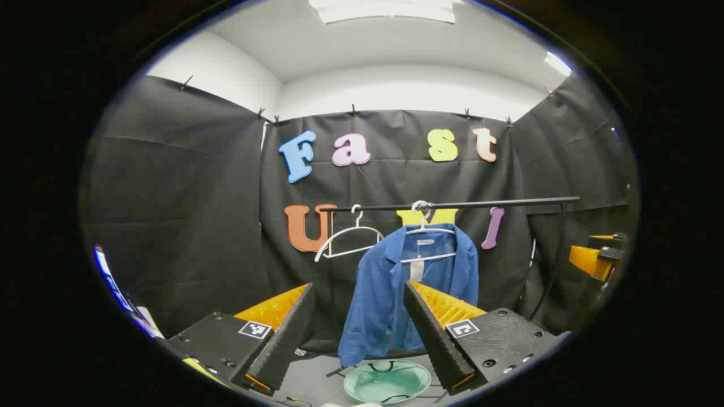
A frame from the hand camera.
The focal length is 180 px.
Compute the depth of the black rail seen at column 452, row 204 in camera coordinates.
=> 0.415 m
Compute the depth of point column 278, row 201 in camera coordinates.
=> 0.936 m
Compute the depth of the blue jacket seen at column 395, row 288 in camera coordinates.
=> 0.384 m
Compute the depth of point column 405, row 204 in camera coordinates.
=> 0.867 m
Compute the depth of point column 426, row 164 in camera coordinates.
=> 0.895 m
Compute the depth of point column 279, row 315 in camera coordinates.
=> 0.089 m
